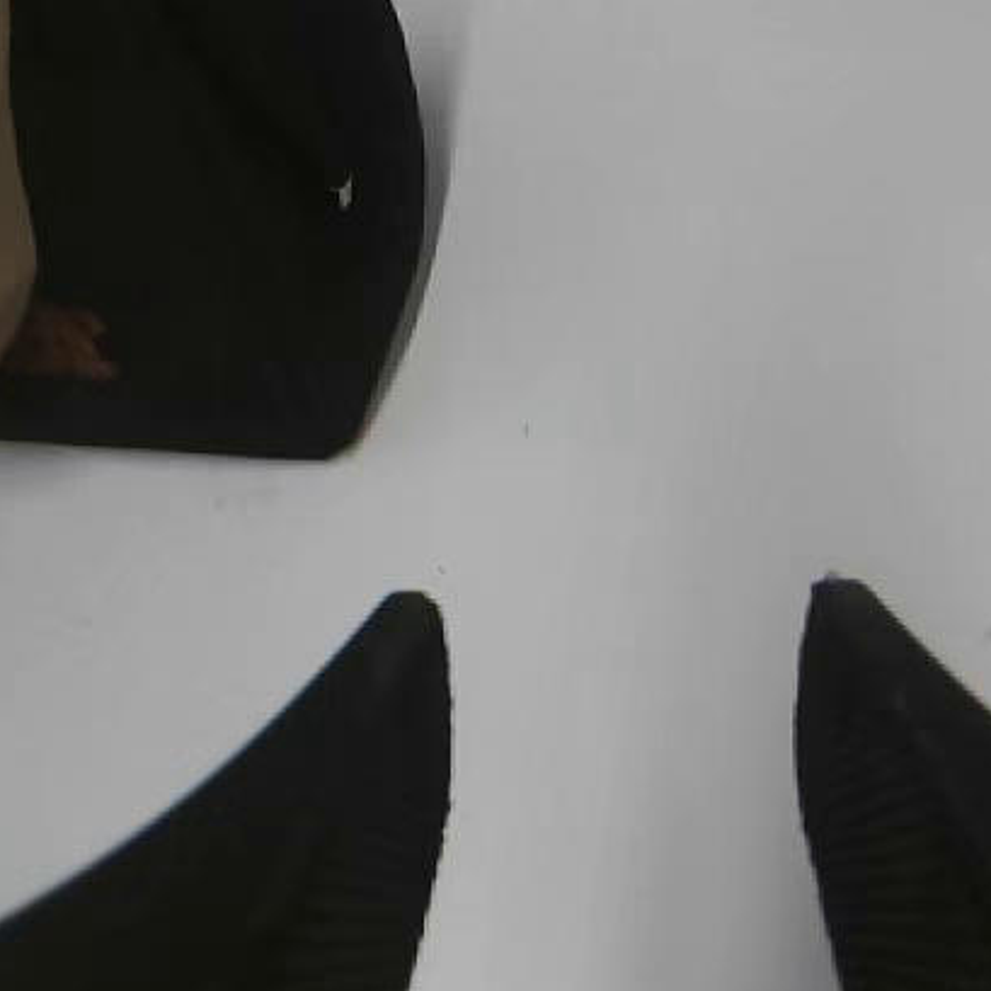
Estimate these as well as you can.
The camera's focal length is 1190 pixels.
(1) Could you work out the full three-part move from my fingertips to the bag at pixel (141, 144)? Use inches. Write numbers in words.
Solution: Left by five inches, then up by one inch, then forward by eight inches.
